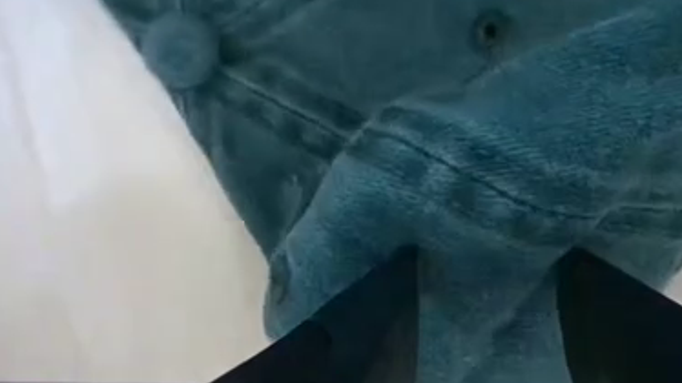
how far left right up down to get on the top button seen at (x=177, y=48)
(1) left: 67 millimetres and up: 37 millimetres
(2) right: 67 millimetres and up: 37 millimetres
(3) right: 67 millimetres and down: 37 millimetres
(4) left: 67 millimetres and down: 37 millimetres
(1)
After going 100 millimetres forward, am I still short of the top button seen at (x=177, y=48)?
(1) No
(2) Yes
(1)
